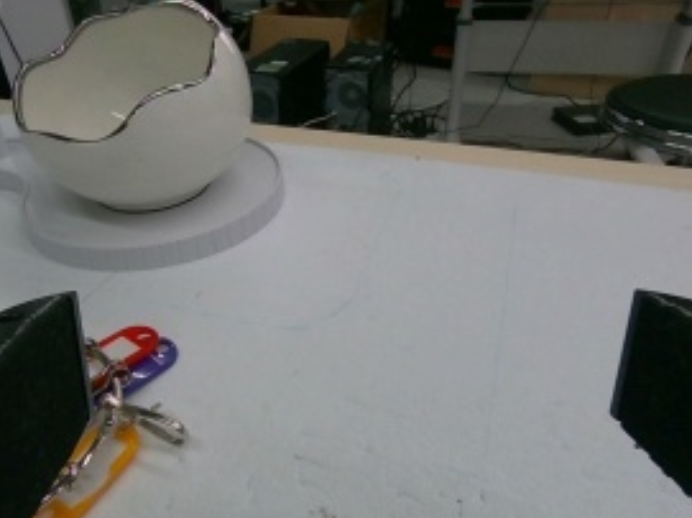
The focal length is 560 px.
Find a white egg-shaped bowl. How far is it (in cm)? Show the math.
Position in the image: (126, 146)
Opposite edges: (49, 175), (230, 42)
Apparent size = √((230 − 49)² + (175 − 42)²) = 225 px
Actual size ≈ 12.1 cm
Distance from the camera = focal length × actual size / apparent size = 560 × 12.1 / 225 = 30.1 cm
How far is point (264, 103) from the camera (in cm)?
162.2
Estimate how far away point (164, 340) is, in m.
0.252
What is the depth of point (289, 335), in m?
0.256
